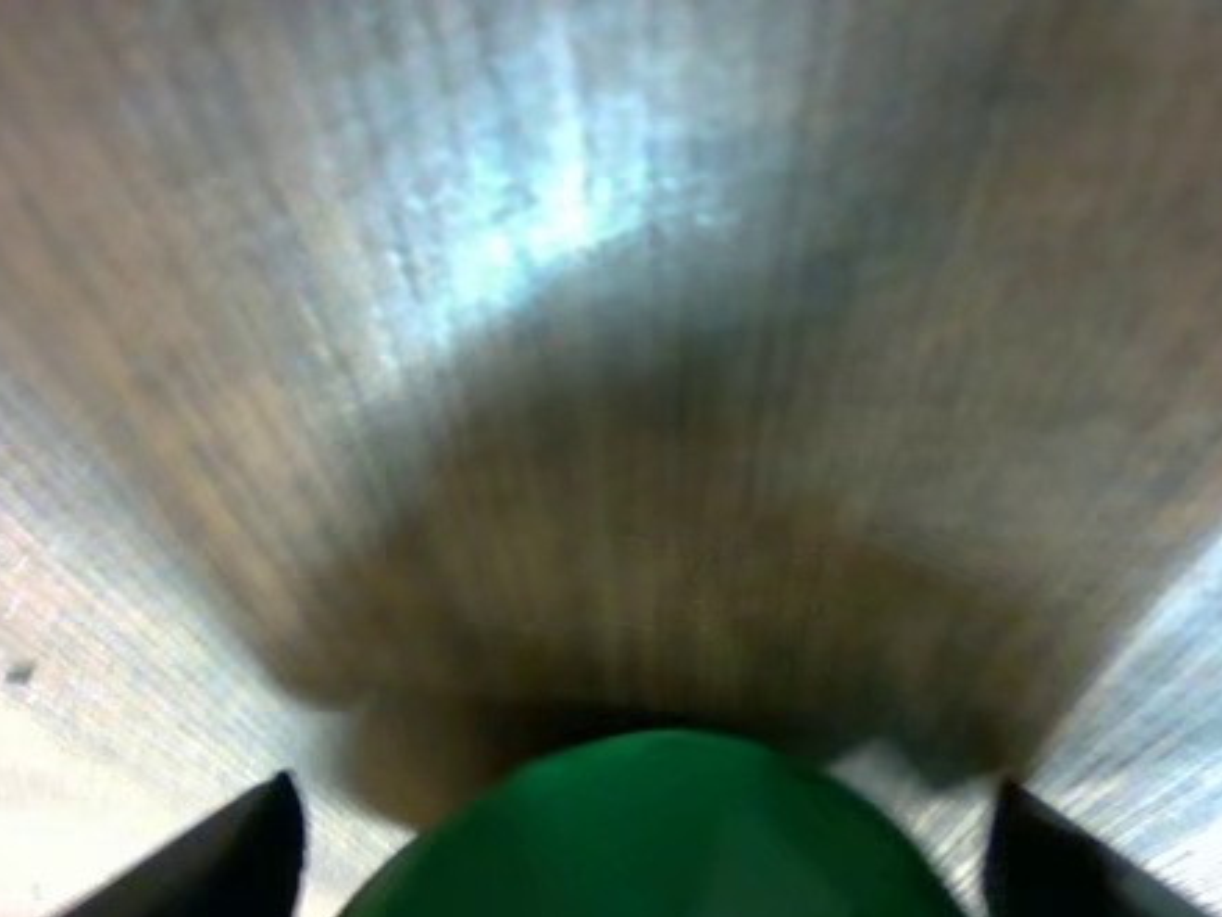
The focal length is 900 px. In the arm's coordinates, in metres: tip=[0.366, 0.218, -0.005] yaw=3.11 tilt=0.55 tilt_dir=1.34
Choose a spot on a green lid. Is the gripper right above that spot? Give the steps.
Green lid: pixel (654, 876)
Where the gripper would land: (650, 766)
Offset right in the image: about 0.002 m
Offset up in the image: about 0.031 m (measured in the arm's xy plane; from this camera angle, the point appears below the landing spot)
Image right, in the arm's axes = (cos(yaw), sin(yaw)) = (cos(3.11), sin(3.11)) = (-1.000, 0.032)
Image up, in the arm's axes = (-sin(yaw), cos(yaw)) = (-0.032, -1.000)
Move = offset right * image right + offset up * image up = 0.002 * (-1.000, 0.032) + 0.031 * (-0.032, -1.000) = (-0.003, -0.031) m
New position = tip + move = (0.366, 0.218) + (-0.003, -0.031) = (0.363, 0.187) m
Distance to move = sqrt((-0.003)^2 + (-0.031)^2) = 0.031 m
Lined up (within 0.02 m)? 0.031 >= 0.02, so no
